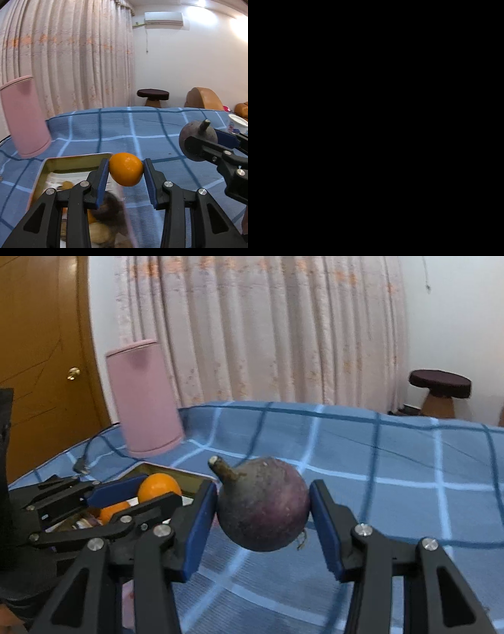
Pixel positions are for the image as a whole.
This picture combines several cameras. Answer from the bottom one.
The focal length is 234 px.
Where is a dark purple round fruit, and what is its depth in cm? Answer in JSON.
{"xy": [265, 511], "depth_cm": 9.6}
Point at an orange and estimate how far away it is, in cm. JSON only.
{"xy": [160, 488], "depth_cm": 15.9}
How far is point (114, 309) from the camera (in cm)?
85.8
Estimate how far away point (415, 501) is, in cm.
23.5
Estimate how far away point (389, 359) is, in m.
1.900
